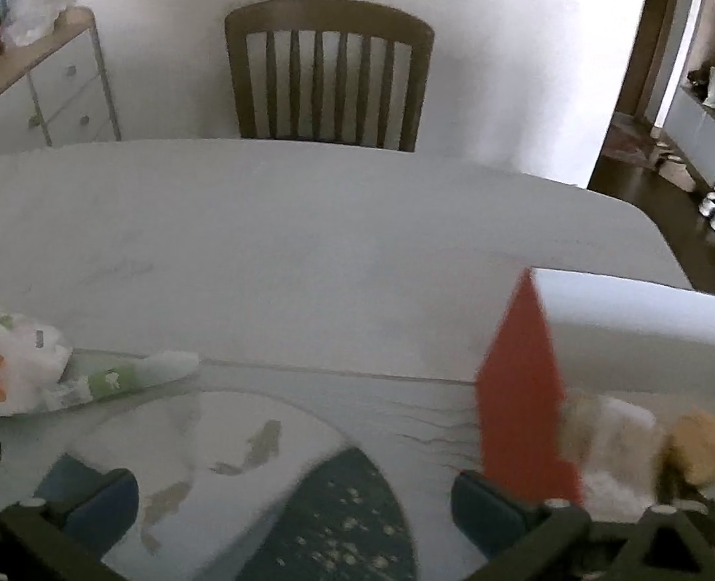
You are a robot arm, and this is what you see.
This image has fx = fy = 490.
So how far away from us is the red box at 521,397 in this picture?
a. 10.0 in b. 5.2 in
a. 10.0 in
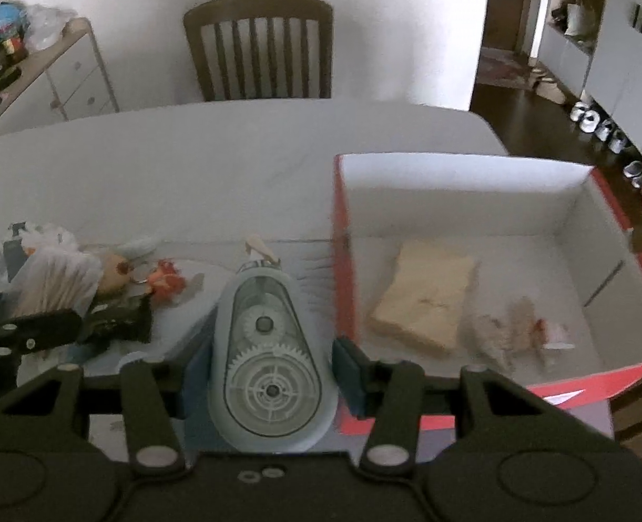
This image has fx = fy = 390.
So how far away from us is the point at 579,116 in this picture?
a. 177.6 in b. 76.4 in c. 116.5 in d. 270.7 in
b. 76.4 in
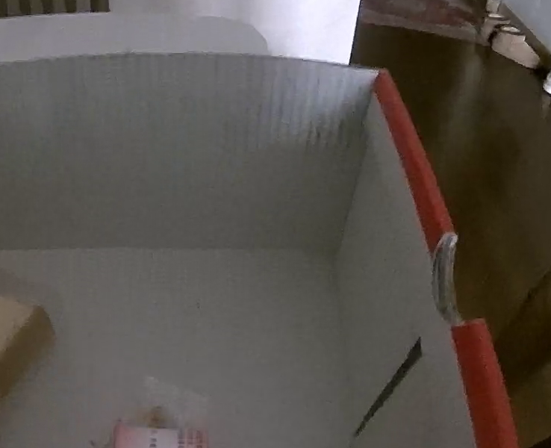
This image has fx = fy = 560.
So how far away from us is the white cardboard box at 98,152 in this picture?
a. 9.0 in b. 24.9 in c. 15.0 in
a. 9.0 in
